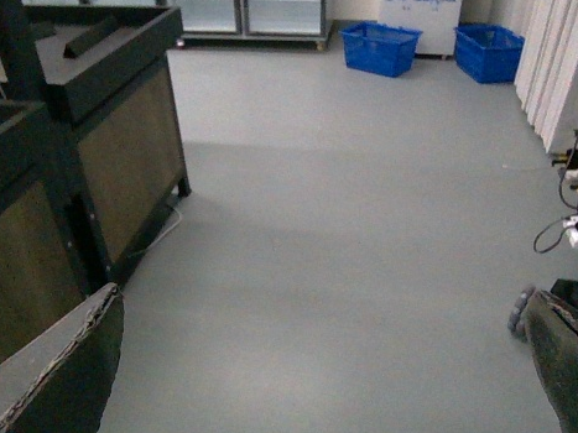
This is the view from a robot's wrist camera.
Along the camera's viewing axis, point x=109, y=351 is 93 mm out.
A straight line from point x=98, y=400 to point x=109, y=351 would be 8 mm long.
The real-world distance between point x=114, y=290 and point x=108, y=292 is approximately 3 mm.
